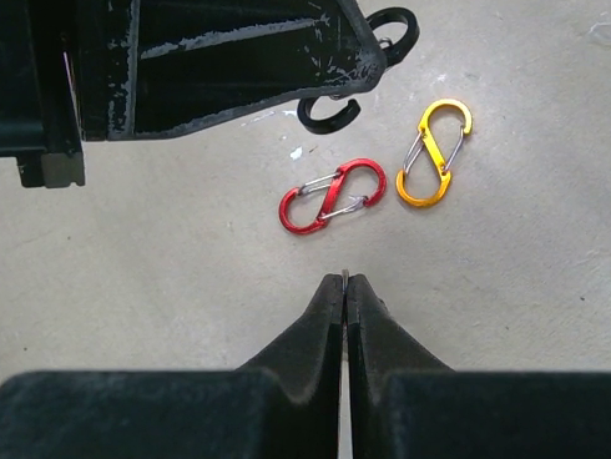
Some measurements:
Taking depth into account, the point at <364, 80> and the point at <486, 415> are five inches apart.
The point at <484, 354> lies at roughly seven inches from the camera.
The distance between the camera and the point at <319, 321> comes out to four inches.
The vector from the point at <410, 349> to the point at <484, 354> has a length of five inches.
